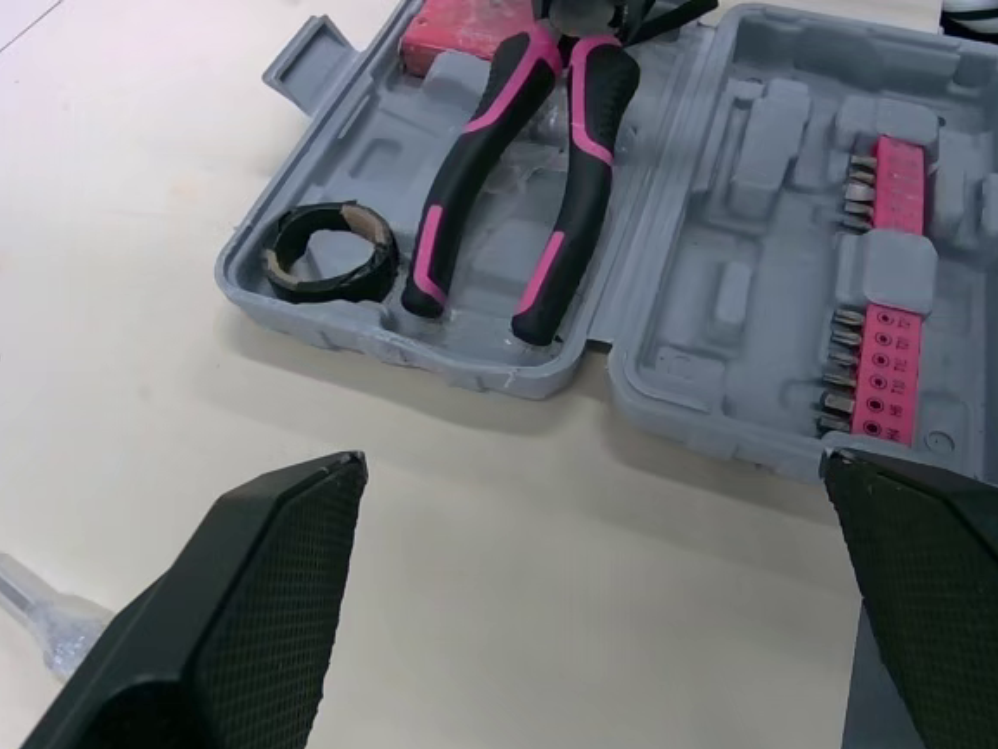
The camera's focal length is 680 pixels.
Give your best guess for how wide the black tape roll is. [cm]
Answer: 4.5 cm
camera to the pink bit strip at pixel (542, 47) distance pls
[cm]
Answer: 23.3 cm
Camera-to-black tape roll range, in cm?
Answer: 22.3 cm
